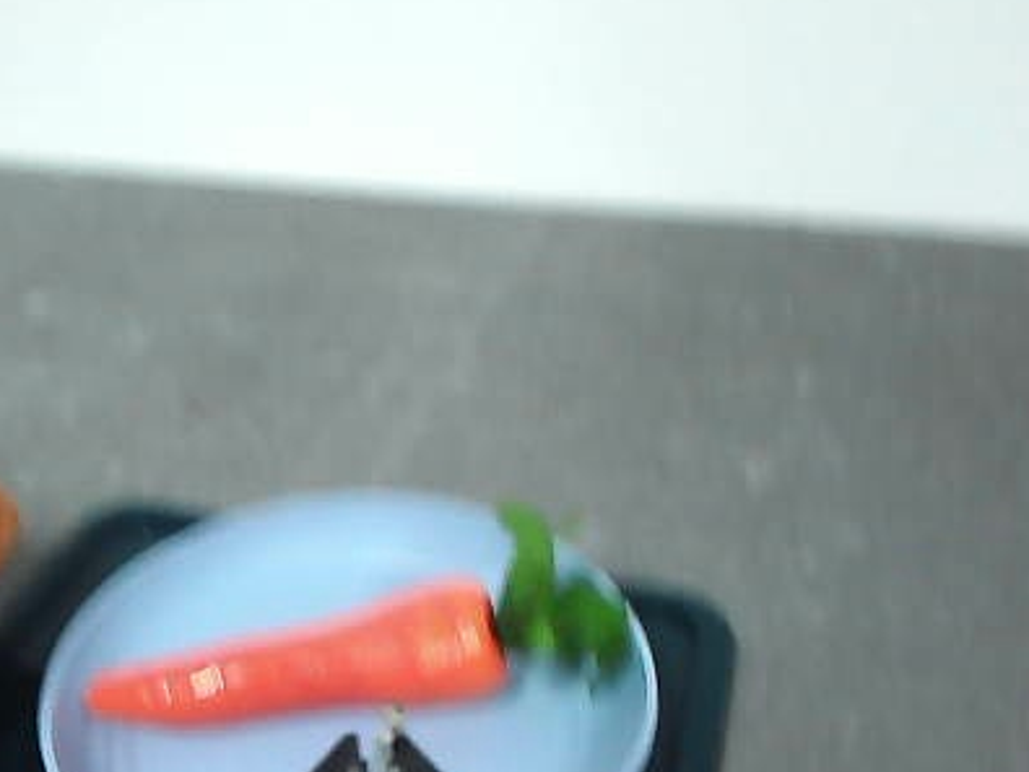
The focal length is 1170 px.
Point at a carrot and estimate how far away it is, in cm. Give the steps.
Pixel: (422, 645)
Edge pixels: (94, 679), (495, 634)
Size in pixels = √((495 - 94)² + (679 - 634)²) = 404 px
Actual size ≈ 13.4 cm
Depth = focal length · actual size / size in pixels = 1170 · 13.4 / 404 = 38.8 cm
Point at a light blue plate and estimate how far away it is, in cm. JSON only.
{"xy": [549, 752], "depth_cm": 38.1}
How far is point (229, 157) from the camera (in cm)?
79.7
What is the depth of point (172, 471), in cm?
53.1
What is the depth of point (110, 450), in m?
0.547
